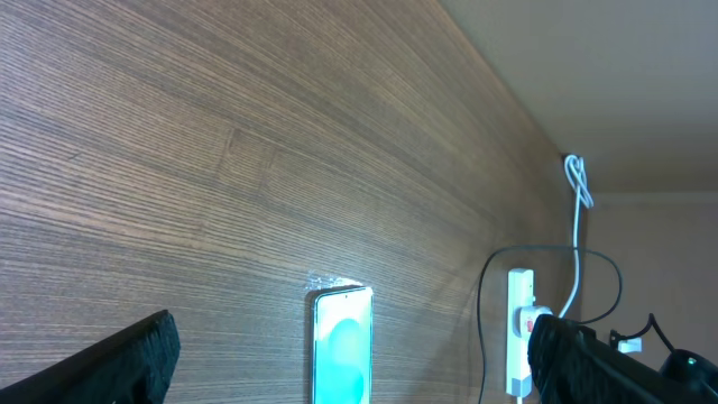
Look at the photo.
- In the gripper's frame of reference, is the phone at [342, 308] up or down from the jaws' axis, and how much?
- Down 16.5 centimetres.
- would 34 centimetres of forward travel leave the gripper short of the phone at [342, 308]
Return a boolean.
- False
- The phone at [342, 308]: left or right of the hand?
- Left.
